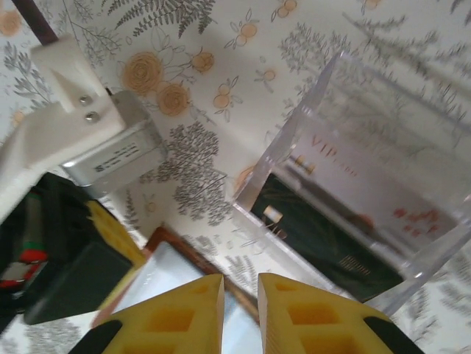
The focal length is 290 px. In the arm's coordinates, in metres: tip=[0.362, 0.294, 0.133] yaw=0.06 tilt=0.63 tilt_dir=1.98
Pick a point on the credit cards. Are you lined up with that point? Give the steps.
Credit cards: at (324, 243)
Going straight down, the gripper lands at: (279, 249)
Offset right in the picture ≈ 0.030 m
Offset up in the picture ≈ 0.007 m
Picture right, in the arm's axes = (cos(yaw), sin(yaw)) = (cos(0.06), sin(0.06)) = (0.998, 0.060)
Picture up, in the arm's axes = (-sin(yaw), cos(yaw)) = (-0.060, 0.998)
Move = offset right × picture right + offset up × picture up = 0.030 × (0.998, 0.060) + 0.007 × (-0.060, 0.998) = (0.030, 0.009) m
New position = tip + move = (0.362, 0.294) + (0.030, 0.009) = (0.392, 0.303) m
Length of the move = √(0.030² + 0.009²) = 0.031 m
Lined up (within 0.02 m)? 0.031 ≥ 0.02, so no
